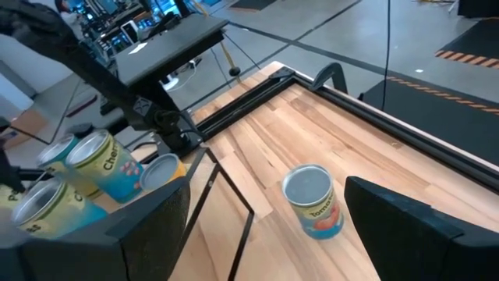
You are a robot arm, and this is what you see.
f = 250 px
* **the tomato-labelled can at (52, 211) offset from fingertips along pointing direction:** 15.1 cm
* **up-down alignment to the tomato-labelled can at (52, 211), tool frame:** down 12.3 cm
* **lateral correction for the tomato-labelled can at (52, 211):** left 23.9 cm
